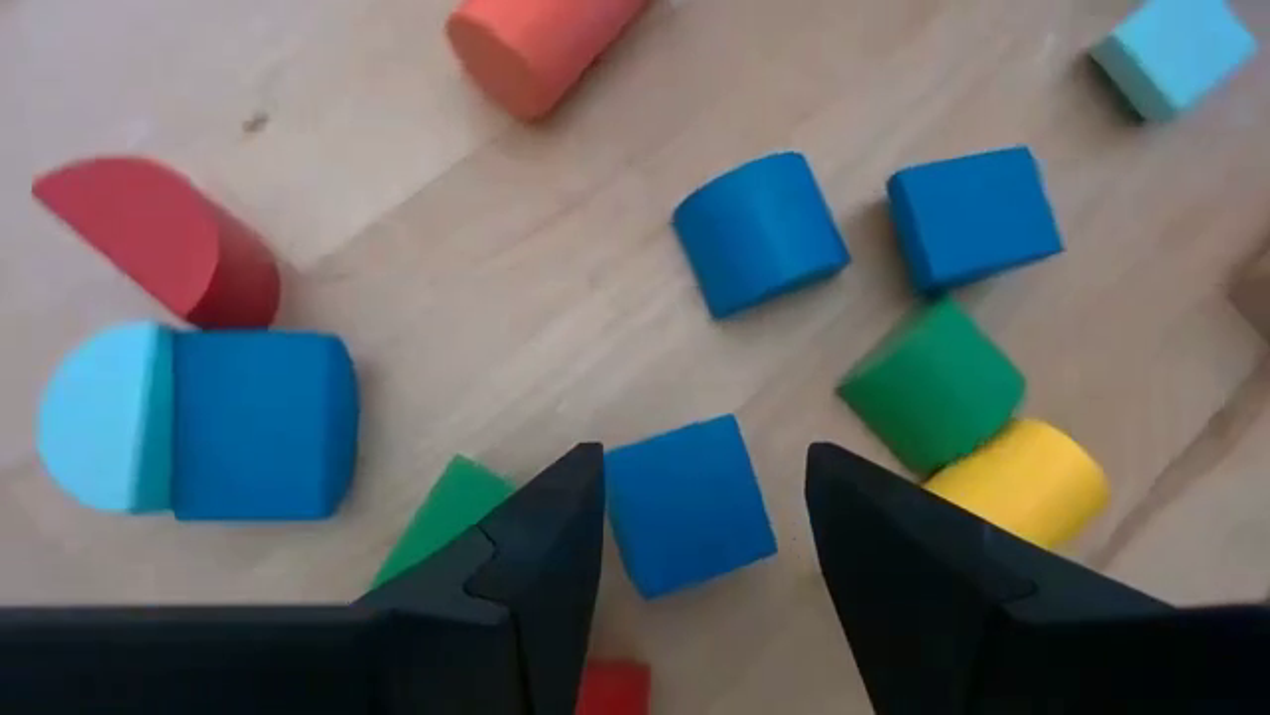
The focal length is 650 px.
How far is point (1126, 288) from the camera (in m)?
0.190
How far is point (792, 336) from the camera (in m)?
0.171
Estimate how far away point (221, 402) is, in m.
0.125
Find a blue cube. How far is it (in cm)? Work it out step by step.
Pixel: (691, 505)
Endpoints: (661, 434), (710, 579)
Span in the image = √((710 - 661)² + (579 - 434)²) = 153 px
Real span ≈ 3.1 cm
Distance from the camera = focal length × real span / span in the image = 650 × 3.1 / 153 = 13.2 cm
